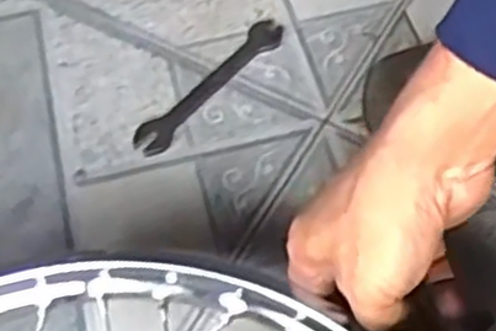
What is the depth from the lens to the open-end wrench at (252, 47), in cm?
62.3
